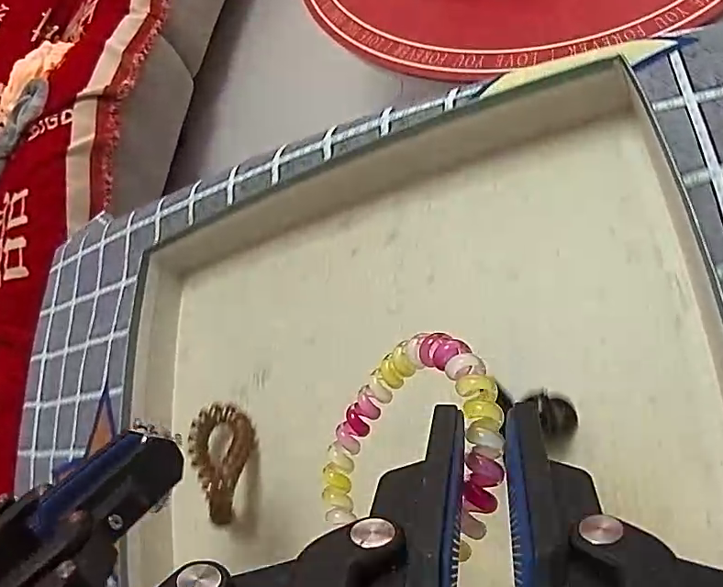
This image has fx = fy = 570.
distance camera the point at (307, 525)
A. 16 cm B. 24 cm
B
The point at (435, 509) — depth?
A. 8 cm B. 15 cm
A
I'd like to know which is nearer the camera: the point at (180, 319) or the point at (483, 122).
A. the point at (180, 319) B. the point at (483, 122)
B
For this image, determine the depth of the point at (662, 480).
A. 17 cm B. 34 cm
A
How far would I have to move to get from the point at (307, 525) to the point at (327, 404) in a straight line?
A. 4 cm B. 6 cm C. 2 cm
B
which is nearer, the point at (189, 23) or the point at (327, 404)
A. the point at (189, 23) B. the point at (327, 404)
B
